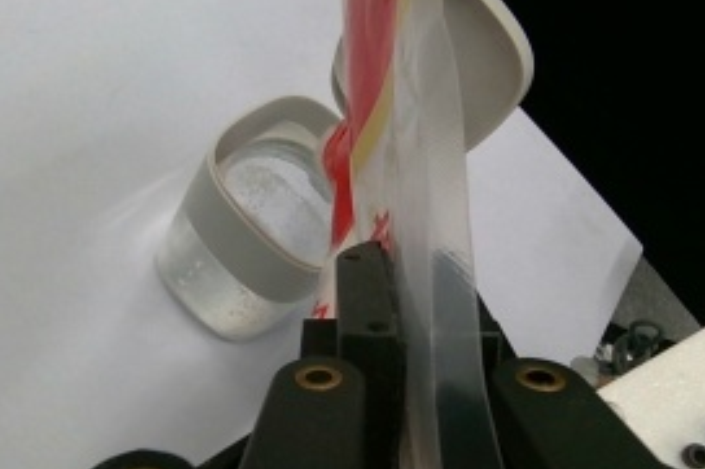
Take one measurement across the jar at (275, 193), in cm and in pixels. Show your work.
Actual span ≈ 12.1 cm
Edge pixels: (209, 327), (320, 105)
Apparent span = √((320 − 209)² + (327 − 105)²) = 248 px
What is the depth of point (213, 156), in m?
0.214
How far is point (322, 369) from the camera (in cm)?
7.9
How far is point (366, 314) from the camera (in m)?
0.090
